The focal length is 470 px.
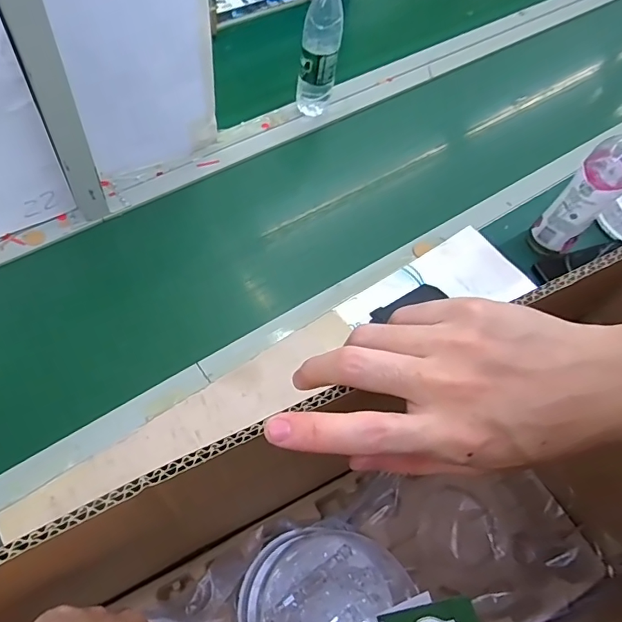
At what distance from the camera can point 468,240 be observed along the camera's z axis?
30.32 inches

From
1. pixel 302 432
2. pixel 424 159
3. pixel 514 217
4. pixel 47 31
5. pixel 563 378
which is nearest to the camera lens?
pixel 302 432

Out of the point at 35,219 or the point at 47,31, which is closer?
the point at 47,31

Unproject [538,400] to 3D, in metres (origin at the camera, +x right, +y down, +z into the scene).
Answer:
(0.097, 0.040, 0.216)

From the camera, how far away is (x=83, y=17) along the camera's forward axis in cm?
57.5

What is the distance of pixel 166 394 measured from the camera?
58.4 centimetres

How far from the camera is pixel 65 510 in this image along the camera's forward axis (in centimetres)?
49.2

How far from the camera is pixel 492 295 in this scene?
74.5cm

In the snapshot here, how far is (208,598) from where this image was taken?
40.4 centimetres

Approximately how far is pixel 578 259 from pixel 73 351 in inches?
35.71

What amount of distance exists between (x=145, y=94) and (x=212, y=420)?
489mm

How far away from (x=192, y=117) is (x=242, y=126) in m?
0.121

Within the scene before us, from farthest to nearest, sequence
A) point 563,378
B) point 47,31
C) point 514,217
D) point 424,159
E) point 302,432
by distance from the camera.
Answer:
1. point 424,159
2. point 514,217
3. point 47,31
4. point 563,378
5. point 302,432

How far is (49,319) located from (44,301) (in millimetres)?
30

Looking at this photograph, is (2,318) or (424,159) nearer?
(2,318)

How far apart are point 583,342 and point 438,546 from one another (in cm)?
36.0

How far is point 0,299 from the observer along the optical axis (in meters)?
0.690

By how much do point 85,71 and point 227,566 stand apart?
641 mm

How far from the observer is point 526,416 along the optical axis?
8.41 inches

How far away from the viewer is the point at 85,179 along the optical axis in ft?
2.194

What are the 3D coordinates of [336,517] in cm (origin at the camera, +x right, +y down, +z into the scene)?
(2.4, 21.9, 49.2)

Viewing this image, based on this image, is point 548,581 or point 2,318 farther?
point 2,318

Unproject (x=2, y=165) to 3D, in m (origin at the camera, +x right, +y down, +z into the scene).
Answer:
(-0.429, -0.200, 0.617)
